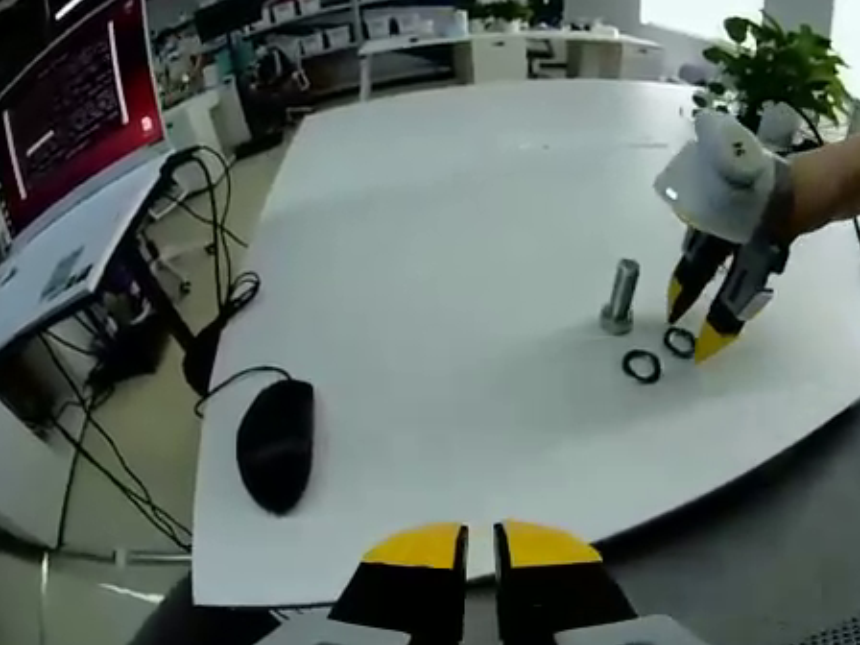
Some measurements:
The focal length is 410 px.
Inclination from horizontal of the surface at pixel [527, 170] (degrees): 0 degrees
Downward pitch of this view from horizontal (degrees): 45 degrees
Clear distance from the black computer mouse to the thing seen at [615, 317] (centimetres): 25.3 cm
